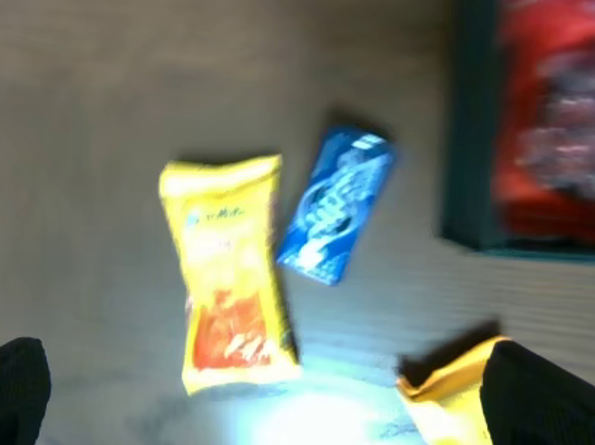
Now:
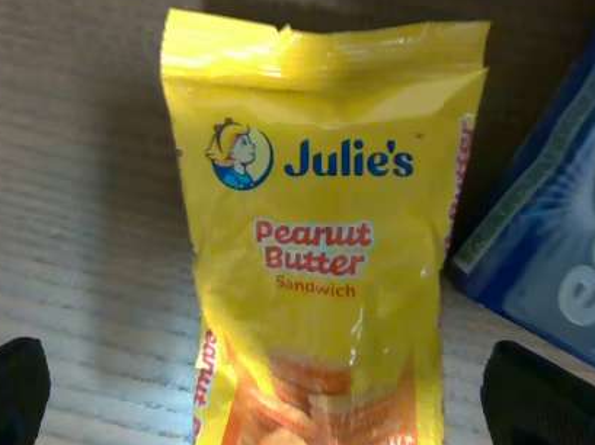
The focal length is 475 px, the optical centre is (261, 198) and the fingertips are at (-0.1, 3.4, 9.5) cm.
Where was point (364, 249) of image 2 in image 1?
[233, 243]
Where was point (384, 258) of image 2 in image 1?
[237, 249]
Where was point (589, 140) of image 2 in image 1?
[300, 200]
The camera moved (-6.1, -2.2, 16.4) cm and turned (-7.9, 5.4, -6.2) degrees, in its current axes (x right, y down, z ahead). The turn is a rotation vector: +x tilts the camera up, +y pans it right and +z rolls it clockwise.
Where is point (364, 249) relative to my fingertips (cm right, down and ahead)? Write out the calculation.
Same point in image 1: (233, 243)
Lens distortion: small
With the camera's turn undone = (233, 243) rotated by (7.9, -5.4, 6.2) degrees = (187, 172)
Shift in x = 187 - 364 = -177 px
Pixels from centre = 187 - 261 = -74 px
Depth = (focal length · move right - pixels from centre · move ahead) / shift = (475 · (-6.1) - (-74) · 16.4) / (-177) = (-2897.5 - (-1213.6)) / (-177) = -1683.9 / (-177) = 9.5 cm
Right of the camera = (x - centre x) · depth / focal length = (364 - 261) · 9.5 / 475 = 2.1 cm
Down from the camera = (y - centre y) · depth / focal length = (249 - 198) · 9.5 / 475 = 1.0 cm
Offset = (right, down, depth) - fingertips = (2.1, 1.0, 9.5) - (-0.1, 3.4, 9.5) = (2.2, -2.4, 0.0) cm
Would closing now pinch that exact spot? no
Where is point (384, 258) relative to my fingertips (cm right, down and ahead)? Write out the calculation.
Same point in image 1: (237, 249)
Lens distortion: small
With the camera's turn undone = (237, 249) rotated by (7.9, -5.4, 6.2) degrees = (190, 178)
Shift in x = 190 - 384 = -194 px
Pixels from centre = 190 - 261 = -71 px
Depth = (focal length · move right - pixels from centre · move ahead) / shift = (475 · (-6.1) - (-71) · 16.4) / (-194) = (-2897.5 - (-1164.4)) / (-194) = -1733.1 / (-194) = 8.9 cm
Right of the camera = (x - centre x) · depth / focal length = (384 - 261) · 8.9 / 475 = 2.3 cm
Down from the camera = (y - centre y) · depth / focal length = (258 - 198) · 8.9 / 475 = 1.1 cm
Offset = (right, down, depth) - fingertips = (2.3, 1.1, 8.9) - (-0.1, 3.4, 9.5) = (2.4, -2.3, -0.6) cm
Would closing now pinch that exact spot? no
